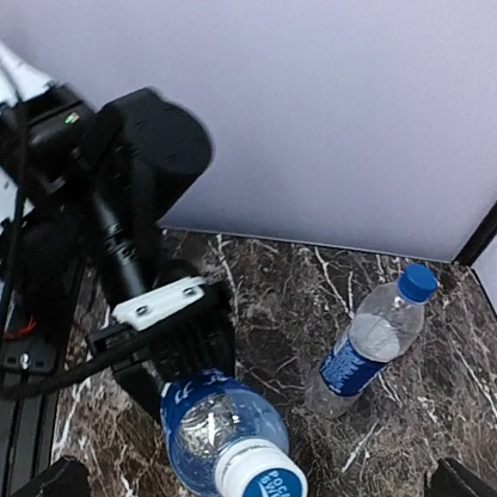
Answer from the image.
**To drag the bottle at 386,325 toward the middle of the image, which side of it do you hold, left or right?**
left

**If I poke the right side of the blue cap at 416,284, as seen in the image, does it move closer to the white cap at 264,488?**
yes

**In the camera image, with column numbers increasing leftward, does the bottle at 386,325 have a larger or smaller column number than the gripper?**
smaller

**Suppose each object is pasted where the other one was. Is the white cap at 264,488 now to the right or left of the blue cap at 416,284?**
right

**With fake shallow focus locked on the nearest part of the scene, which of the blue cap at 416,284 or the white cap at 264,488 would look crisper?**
the white cap

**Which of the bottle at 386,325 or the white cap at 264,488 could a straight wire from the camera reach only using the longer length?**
the bottle

